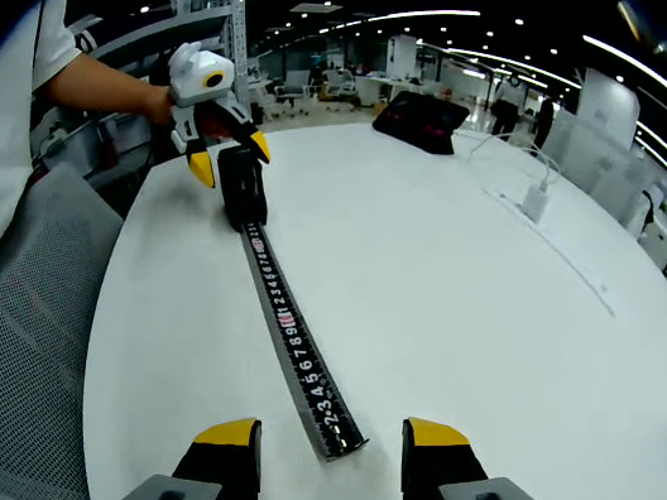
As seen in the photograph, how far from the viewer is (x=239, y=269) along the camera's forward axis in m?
0.245

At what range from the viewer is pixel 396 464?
0.115 metres

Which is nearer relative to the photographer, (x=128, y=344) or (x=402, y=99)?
(x=128, y=344)

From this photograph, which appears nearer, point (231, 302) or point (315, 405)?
point (315, 405)

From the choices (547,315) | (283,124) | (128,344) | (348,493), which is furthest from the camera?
(283,124)

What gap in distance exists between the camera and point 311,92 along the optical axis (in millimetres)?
4496

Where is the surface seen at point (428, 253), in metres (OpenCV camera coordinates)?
(0.095, 0.001, 0.255)

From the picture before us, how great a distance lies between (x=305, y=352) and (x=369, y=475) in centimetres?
9.0

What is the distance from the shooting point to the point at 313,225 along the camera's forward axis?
11.82 inches

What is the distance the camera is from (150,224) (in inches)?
12.73

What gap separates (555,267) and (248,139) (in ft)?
1.392

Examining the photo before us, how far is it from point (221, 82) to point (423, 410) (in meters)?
0.400

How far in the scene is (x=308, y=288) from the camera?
22.5 cm

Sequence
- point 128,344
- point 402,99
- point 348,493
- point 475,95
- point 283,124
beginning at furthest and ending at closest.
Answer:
point 475,95
point 283,124
point 402,99
point 128,344
point 348,493

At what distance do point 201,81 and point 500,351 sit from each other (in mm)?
416

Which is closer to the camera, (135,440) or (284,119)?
(135,440)

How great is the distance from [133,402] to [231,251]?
6.97 inches

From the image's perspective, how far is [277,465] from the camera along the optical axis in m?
0.114

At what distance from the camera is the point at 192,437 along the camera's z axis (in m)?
0.120

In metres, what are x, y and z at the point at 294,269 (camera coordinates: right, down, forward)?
(-0.036, 0.018, 0.245)

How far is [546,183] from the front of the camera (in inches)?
12.61

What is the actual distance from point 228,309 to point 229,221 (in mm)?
145

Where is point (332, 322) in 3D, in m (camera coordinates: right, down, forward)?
(0.000, 0.054, 0.196)
